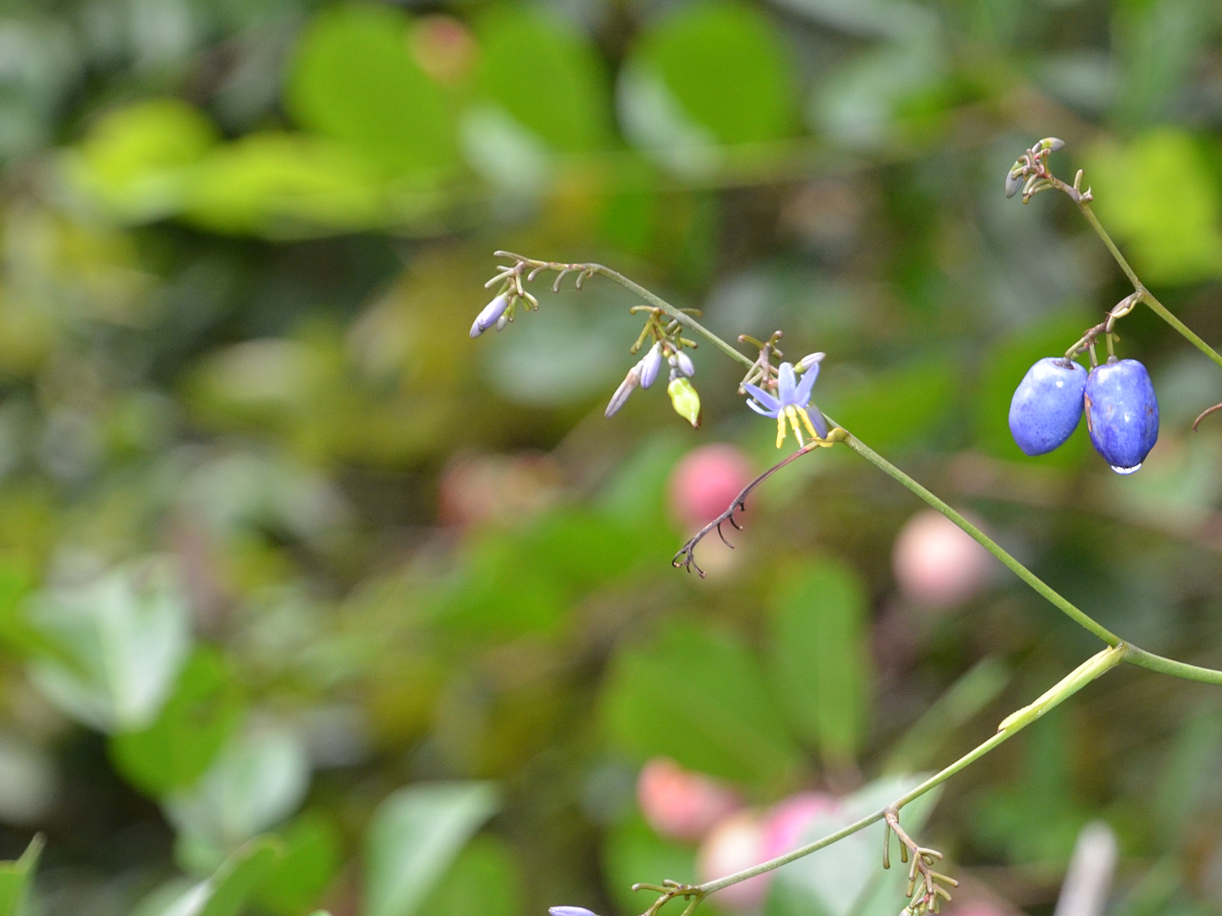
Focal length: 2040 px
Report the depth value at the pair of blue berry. 208 mm
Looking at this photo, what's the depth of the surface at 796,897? 285 mm
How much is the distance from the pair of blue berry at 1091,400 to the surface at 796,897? 103 mm
